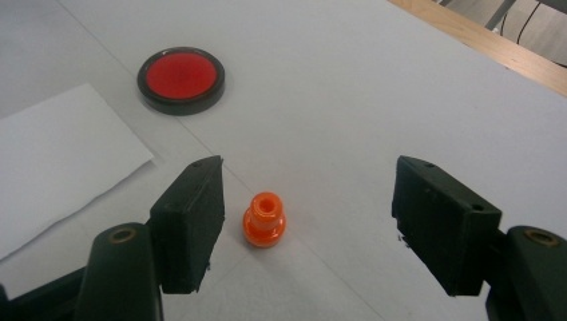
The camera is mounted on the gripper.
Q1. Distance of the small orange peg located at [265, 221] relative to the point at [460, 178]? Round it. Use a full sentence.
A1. The estimated distance from the small orange peg located at [265, 221] to the point at [460, 178] is 16 cm.

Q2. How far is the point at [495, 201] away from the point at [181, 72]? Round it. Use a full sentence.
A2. distance from the point at [495, 201] to the point at [181, 72] is roughly 27 cm

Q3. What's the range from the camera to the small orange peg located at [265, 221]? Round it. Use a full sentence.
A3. The range from the camera to the small orange peg located at [265, 221] is 16 cm.

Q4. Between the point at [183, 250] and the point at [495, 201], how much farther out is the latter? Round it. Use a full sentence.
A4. Relative to the point at [183, 250], the point at [495, 201] is further back by 15 cm.

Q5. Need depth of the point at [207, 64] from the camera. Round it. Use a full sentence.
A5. The range from the camera to the point at [207, 64] is 25 cm.

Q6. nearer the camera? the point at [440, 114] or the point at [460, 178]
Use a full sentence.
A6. In this photo, of the point at [440, 114] and the point at [460, 178], the one closer to the camera is the point at [460, 178].

